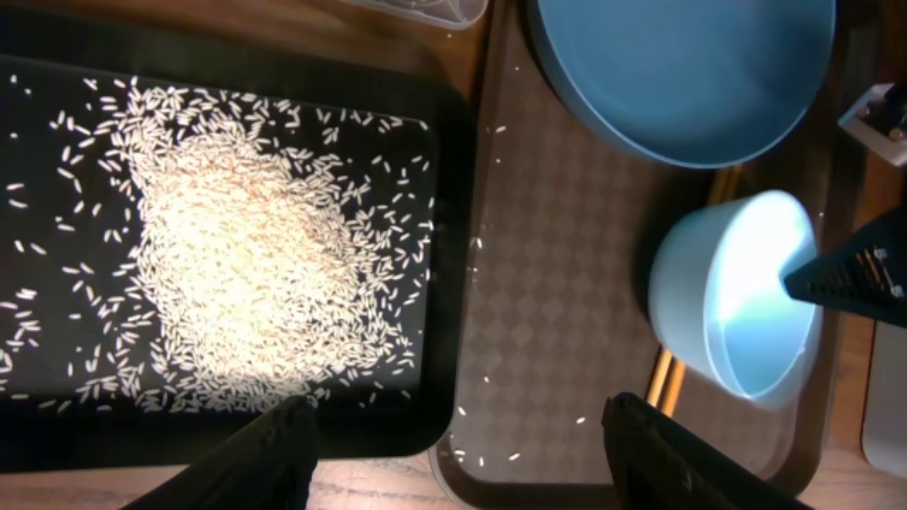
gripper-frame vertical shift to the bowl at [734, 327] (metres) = 0.103 down
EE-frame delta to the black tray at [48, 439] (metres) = 0.181 to the left, 0.091 down, 0.075 forward
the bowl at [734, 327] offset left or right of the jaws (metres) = 0.184 to the right
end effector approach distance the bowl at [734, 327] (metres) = 0.179
